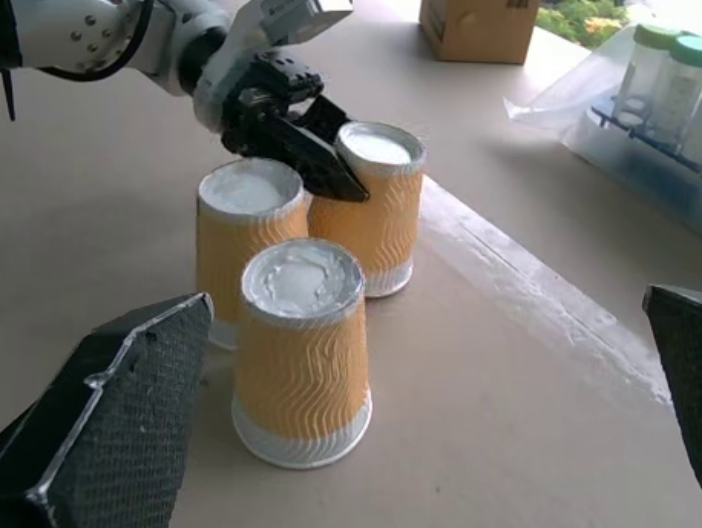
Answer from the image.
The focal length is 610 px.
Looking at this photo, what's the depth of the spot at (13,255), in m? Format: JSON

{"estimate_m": 0.382}

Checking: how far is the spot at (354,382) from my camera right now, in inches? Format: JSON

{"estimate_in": 10.7}

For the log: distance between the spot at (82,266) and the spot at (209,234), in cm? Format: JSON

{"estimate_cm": 12.4}

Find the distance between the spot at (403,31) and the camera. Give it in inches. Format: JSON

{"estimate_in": 29.0}

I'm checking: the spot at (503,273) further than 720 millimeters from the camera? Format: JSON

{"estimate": false}

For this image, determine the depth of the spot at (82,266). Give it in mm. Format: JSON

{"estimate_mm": 378}

